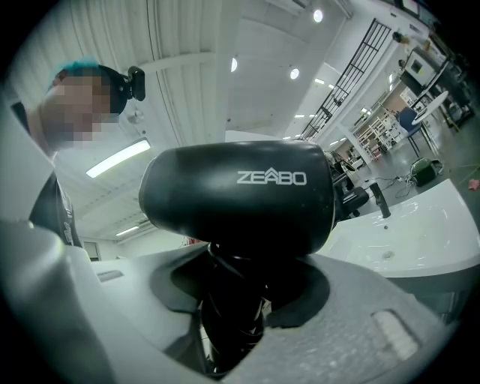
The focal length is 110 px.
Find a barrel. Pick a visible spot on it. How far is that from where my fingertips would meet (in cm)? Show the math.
Where the fingertips would meet: at (232, 241), depth ≈ 10.7 cm
Barrel: at (240, 196), depth ≈ 6.6 cm
Ahead = object depth - fingertip depth = 6.6 - 10.7 = -4.1 cm
Right of the fingertips ≈ 0.7 cm
Down from the fingertips ≈ -4.8 cm
Distance = √(ahead² + right² + down²) = √((-4.1)² + 0.7² + (-4.8)²) = 6.4 cm
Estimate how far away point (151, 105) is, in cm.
106.0
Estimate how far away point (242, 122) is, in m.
5.033
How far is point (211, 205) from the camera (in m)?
0.069
